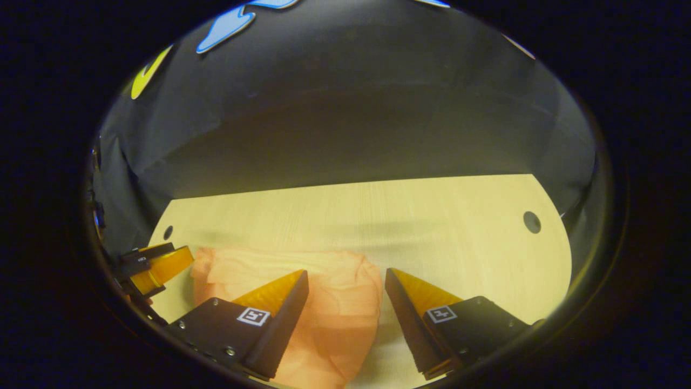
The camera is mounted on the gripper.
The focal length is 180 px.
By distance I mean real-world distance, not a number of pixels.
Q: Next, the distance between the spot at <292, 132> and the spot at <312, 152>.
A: About 5.3 cm
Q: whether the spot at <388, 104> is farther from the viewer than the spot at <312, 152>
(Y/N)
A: N
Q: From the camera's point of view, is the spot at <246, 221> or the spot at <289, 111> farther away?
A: The spot at <246, 221>
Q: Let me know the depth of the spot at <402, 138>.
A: About 23.2 cm
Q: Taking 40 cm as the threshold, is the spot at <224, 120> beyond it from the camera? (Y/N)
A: N
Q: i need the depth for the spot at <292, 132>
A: About 23.1 cm
